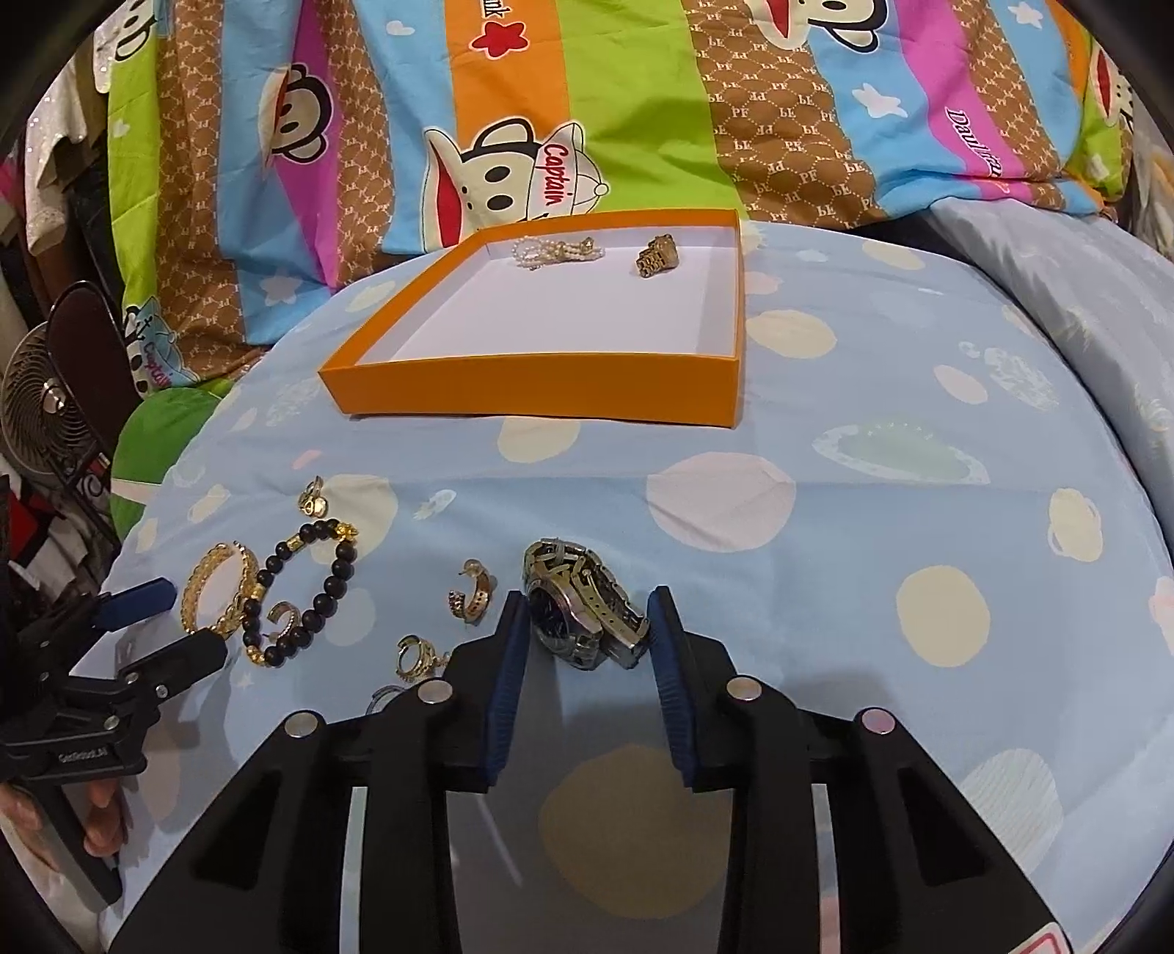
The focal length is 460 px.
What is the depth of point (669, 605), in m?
0.11
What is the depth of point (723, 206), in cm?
37.4
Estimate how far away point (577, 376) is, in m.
0.17
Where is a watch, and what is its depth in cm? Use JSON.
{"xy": [585, 617], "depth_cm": 11.5}
